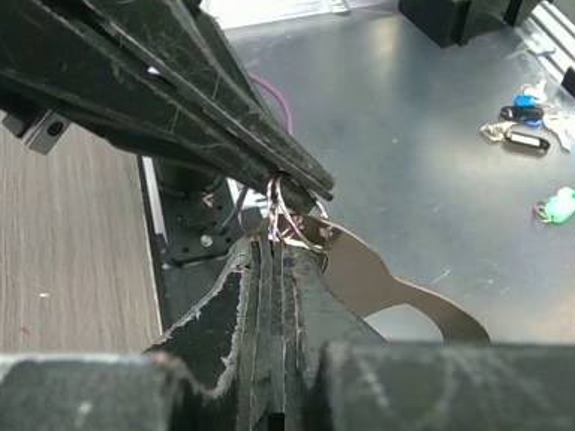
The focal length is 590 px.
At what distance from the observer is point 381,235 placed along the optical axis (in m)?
0.562

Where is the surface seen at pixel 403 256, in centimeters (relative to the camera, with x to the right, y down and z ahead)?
(10.7, 3.7, 54.7)

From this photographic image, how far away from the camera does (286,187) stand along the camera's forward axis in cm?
15.5

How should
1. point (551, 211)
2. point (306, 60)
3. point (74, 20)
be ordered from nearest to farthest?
point (74, 20), point (551, 211), point (306, 60)

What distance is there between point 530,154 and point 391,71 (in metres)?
0.195

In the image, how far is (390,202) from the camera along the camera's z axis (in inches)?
23.10

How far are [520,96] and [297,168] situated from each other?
60.0 cm

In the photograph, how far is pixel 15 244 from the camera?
0.555 metres

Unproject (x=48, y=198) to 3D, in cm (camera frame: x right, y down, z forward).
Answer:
(-24.1, -1.8, 59.0)

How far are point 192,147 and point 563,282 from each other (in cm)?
47.8

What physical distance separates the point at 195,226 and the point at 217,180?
53mm

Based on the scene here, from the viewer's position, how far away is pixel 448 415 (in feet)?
0.108

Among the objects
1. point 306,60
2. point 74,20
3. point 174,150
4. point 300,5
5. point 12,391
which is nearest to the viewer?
point 12,391

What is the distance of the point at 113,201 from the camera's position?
0.588 m

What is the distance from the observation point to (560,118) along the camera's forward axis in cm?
66.3

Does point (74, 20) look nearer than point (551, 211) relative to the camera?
Yes

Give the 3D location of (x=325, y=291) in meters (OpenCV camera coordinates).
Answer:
(0.007, 0.013, 0.106)

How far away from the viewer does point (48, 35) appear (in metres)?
0.129

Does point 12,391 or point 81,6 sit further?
point 81,6

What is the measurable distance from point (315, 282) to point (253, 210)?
1.537 ft

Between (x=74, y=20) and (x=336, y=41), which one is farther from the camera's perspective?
(x=336, y=41)

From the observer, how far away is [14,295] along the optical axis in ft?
1.707

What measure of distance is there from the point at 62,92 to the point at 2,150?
22.02 inches
